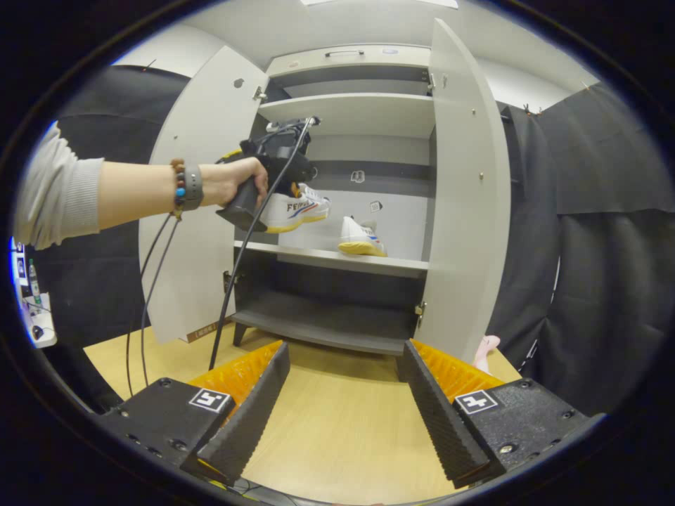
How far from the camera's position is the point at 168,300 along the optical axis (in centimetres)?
33.4

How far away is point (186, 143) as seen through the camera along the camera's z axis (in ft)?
1.036

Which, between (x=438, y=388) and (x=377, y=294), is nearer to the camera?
(x=438, y=388)

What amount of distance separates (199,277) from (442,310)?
0.467 meters

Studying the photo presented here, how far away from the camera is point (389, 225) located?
0.686 metres

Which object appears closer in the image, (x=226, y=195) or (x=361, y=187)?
(x=226, y=195)

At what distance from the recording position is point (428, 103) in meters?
0.407

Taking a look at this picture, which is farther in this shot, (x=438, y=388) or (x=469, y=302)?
(x=469, y=302)

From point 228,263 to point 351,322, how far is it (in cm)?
35.1

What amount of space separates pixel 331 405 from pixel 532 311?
104.9 centimetres

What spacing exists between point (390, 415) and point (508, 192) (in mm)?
465

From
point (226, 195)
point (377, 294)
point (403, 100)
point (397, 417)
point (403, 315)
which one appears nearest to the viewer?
point (226, 195)

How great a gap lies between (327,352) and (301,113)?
0.793 meters

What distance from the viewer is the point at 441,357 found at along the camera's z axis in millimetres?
112

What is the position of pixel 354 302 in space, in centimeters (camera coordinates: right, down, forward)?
(5.4, 17.8, 69.4)

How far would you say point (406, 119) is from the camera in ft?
1.701

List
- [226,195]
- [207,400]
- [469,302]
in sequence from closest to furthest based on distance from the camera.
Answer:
[207,400] < [469,302] < [226,195]

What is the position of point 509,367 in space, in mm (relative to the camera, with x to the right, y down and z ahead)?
(592, 447, 500)

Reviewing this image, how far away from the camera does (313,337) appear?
456mm

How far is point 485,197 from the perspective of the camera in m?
0.172

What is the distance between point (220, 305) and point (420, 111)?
766 mm

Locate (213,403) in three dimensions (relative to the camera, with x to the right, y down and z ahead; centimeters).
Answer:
(-5.1, 6.8, 6.0)

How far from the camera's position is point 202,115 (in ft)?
1.052
